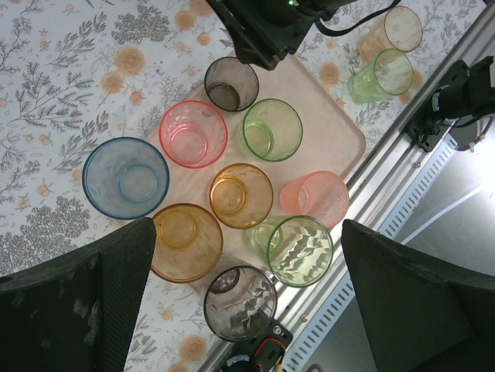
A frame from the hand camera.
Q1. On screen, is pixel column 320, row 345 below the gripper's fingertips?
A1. yes

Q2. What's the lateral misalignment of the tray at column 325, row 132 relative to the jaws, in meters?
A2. right 0.132

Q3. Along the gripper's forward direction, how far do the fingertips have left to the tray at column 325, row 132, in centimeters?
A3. 32.3

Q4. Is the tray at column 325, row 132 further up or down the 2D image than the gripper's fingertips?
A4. up

